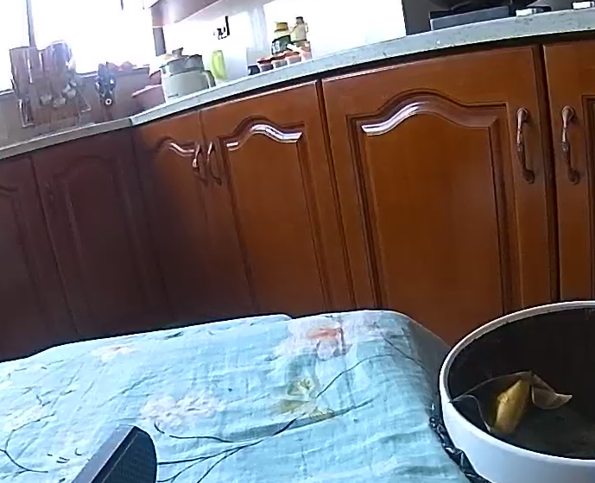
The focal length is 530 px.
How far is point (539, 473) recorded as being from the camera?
0.730 feet

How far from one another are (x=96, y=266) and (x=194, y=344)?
1.263 meters

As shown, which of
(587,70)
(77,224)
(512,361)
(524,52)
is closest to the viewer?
(512,361)

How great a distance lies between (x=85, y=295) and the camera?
5.360 feet

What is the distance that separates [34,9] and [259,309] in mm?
1744

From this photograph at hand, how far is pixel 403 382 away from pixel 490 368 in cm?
6.6

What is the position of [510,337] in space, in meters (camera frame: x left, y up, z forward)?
(-0.161, -0.073, 0.376)

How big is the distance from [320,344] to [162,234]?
1.339 m

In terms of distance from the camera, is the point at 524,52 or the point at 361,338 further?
the point at 524,52

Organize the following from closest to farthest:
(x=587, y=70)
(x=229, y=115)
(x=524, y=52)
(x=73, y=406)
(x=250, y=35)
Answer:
(x=73, y=406)
(x=587, y=70)
(x=524, y=52)
(x=229, y=115)
(x=250, y=35)

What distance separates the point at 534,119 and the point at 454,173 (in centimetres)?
17.6

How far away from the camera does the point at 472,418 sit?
10.56 inches

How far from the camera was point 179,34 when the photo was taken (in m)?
2.345

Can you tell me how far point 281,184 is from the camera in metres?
1.197

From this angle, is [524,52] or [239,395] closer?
[239,395]

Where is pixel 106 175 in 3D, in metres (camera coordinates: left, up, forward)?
(0.626, 0.218, 1.654)

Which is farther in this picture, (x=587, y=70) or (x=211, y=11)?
(x=211, y=11)

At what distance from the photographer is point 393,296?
3.405 ft

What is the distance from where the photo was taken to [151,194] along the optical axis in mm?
1697

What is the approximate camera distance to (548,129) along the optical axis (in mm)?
703

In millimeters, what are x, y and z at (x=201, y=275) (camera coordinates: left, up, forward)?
(292, -101, 1599)

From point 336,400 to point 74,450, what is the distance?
205mm

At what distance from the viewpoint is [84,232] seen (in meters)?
1.620
